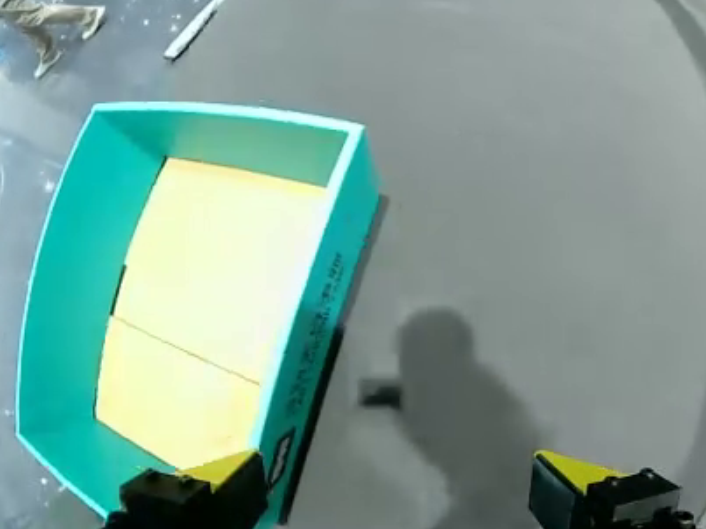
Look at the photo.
The depth of the point at column 333, row 389 is 34.9 cm.
The depth of the point at column 656, row 326 is 30.8 cm.
The depth of the point at column 598, row 293 is 32.6 cm.
The depth of the point at column 442, row 158 is 37.6 cm.
The depth of the point at column 689, row 463 is 26.5 cm.
The depth of the point at column 508, row 249 is 34.9 cm.
